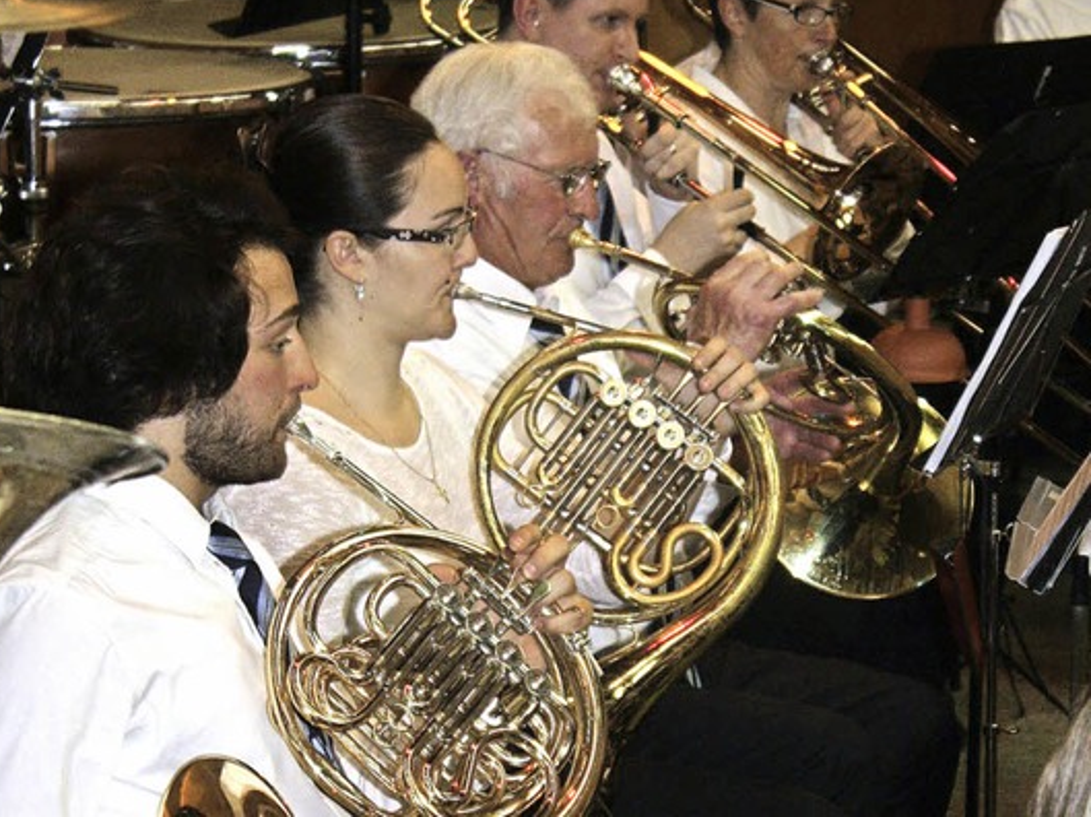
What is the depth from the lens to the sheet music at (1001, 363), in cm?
454.7
